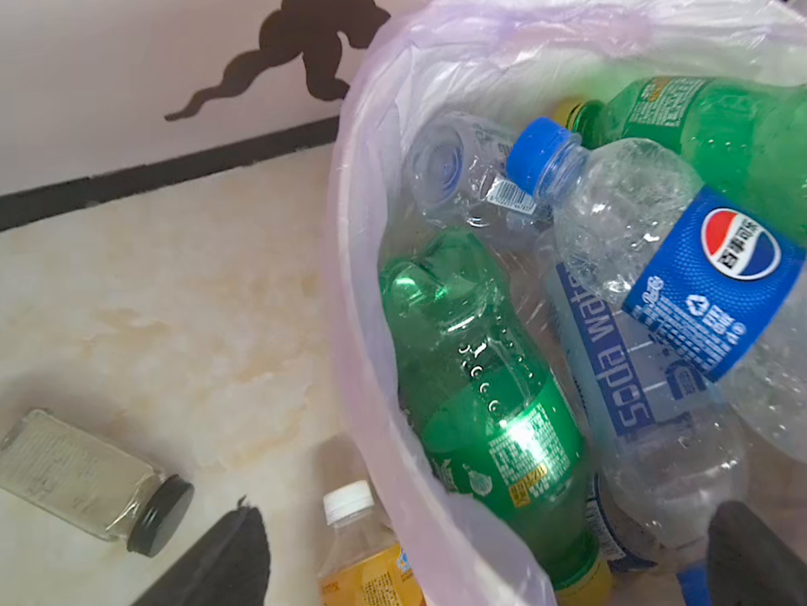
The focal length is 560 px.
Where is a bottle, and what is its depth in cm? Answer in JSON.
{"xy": [783, 331], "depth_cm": 19.6}
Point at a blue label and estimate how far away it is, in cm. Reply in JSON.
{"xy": [716, 281], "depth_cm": 19.9}
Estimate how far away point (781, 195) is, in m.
0.216
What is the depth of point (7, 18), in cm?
34.3
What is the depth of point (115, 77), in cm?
41.0
